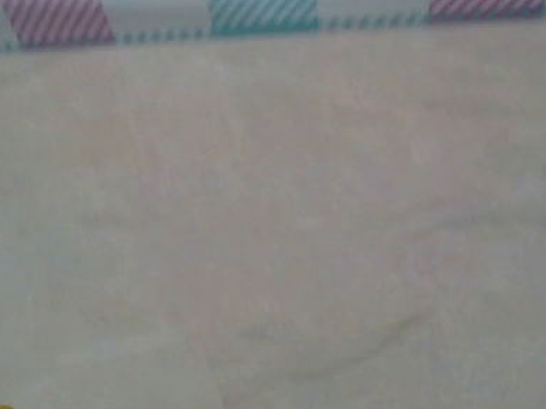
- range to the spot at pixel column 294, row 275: 27.1 cm.
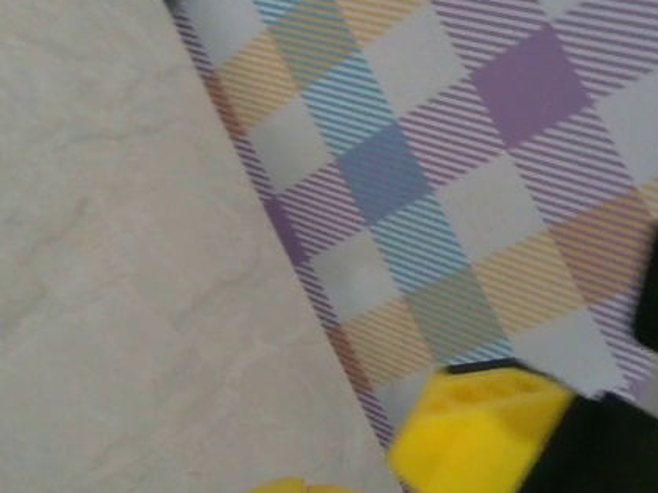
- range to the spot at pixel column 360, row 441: 64.8 cm.
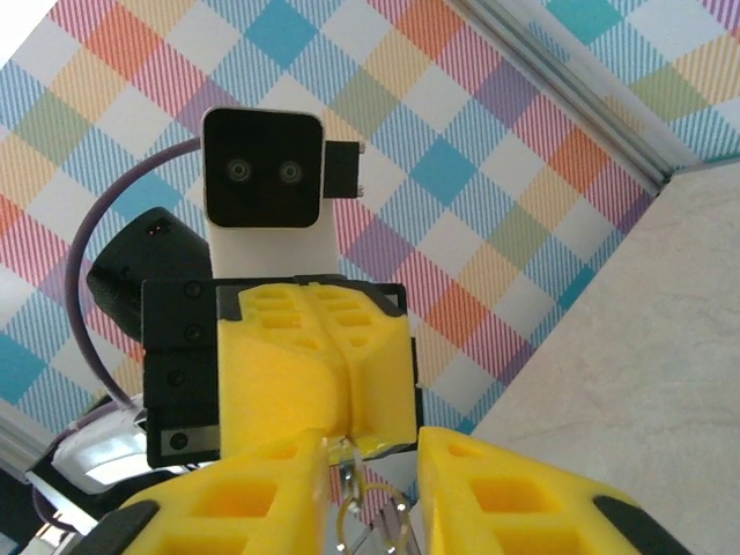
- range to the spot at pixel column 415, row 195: 77.0 cm.
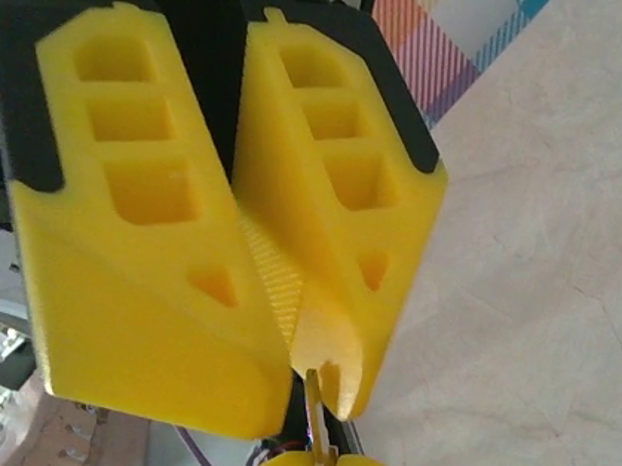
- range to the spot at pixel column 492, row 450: 41.1 cm.
